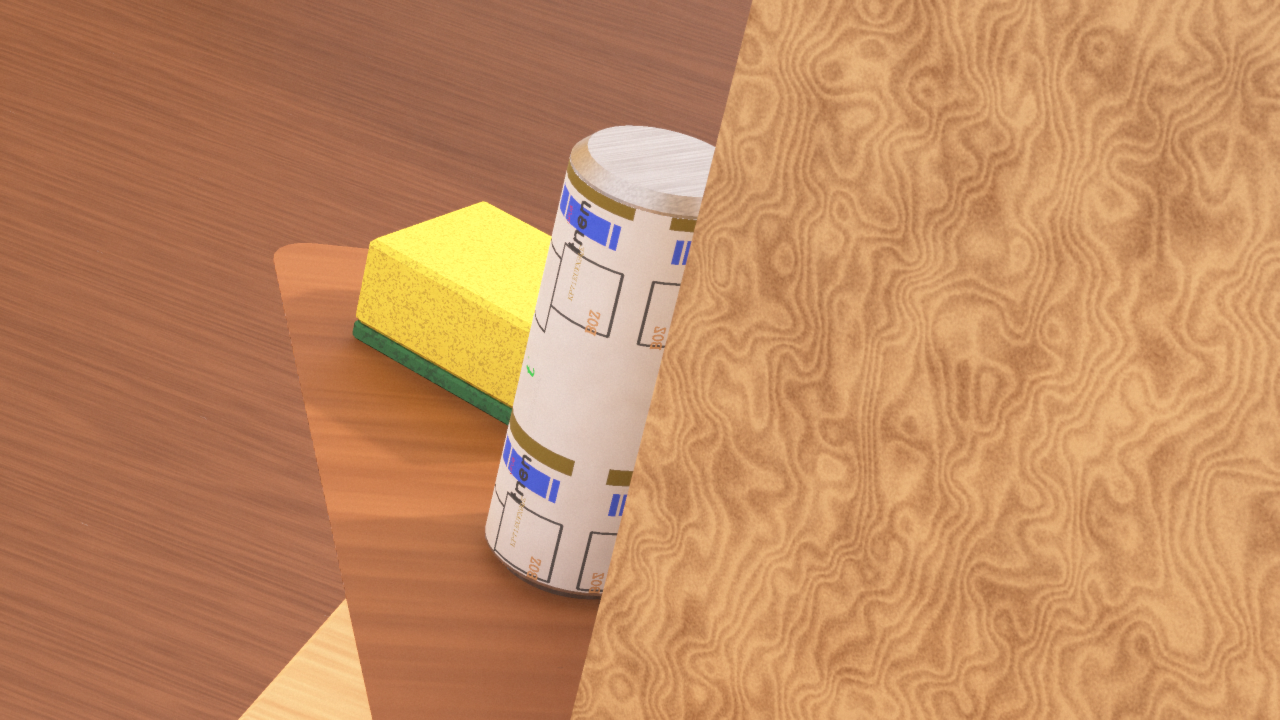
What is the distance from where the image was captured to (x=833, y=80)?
2.056ft

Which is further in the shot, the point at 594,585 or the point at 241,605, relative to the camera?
the point at 241,605

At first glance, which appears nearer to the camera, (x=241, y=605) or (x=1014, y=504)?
(x=1014, y=504)

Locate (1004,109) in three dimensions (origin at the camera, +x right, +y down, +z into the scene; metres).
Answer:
(0.076, -0.052, 0.593)

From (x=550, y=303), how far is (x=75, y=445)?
5.002 feet

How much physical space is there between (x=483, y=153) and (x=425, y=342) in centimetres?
202.4

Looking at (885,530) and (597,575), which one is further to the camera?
(597,575)

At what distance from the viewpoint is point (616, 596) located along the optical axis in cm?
70.9

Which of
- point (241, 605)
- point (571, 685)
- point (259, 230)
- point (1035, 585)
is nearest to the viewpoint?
point (1035, 585)

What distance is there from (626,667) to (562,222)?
14.9 cm

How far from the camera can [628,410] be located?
2.665ft

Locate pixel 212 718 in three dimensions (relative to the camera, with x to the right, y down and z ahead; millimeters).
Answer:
(-299, 251, 1997)

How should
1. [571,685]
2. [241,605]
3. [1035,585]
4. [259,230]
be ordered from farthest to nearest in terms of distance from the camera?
[259,230] → [241,605] → [571,685] → [1035,585]

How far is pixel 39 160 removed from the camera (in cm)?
271.0

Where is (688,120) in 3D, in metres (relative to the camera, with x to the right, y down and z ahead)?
(0.053, -0.264, 3.151)

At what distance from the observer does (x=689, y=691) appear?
0.69m

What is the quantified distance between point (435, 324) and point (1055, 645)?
0.37 meters

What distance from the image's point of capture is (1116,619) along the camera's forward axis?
23.35 inches

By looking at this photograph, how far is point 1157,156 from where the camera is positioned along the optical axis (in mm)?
566

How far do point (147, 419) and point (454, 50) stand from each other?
954 mm

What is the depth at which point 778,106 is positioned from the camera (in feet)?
2.10

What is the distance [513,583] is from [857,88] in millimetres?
270

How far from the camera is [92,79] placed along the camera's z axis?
289.9 centimetres
